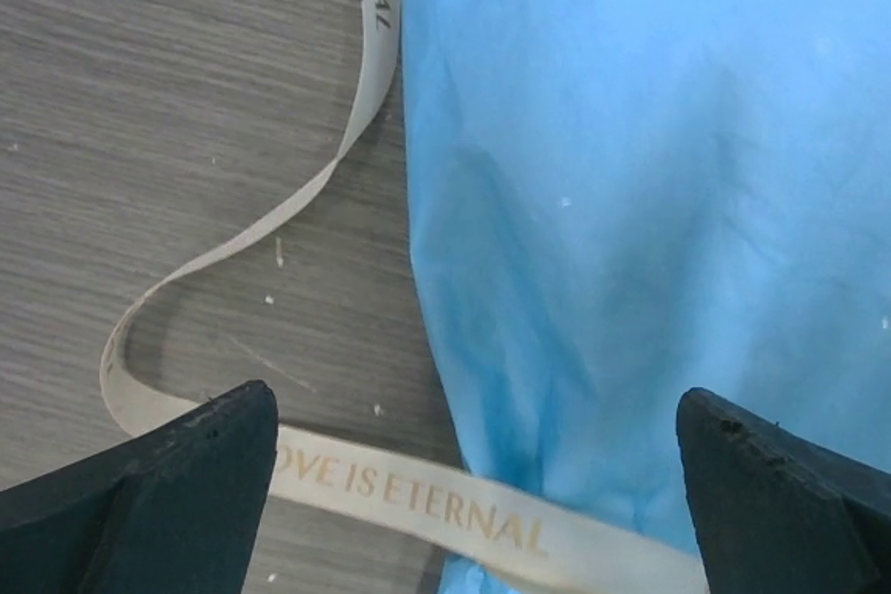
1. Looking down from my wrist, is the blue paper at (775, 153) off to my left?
nope
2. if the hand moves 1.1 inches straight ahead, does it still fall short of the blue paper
yep
